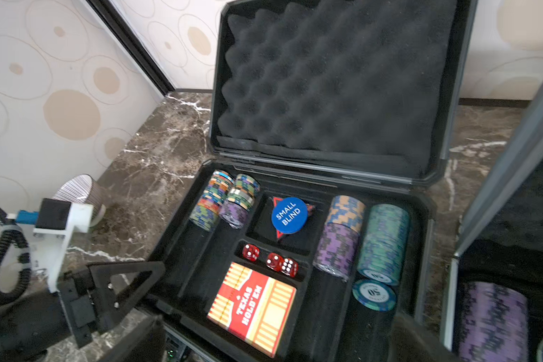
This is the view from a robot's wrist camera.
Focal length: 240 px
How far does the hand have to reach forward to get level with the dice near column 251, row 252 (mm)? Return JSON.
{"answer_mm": 177}
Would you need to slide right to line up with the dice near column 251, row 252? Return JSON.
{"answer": false}
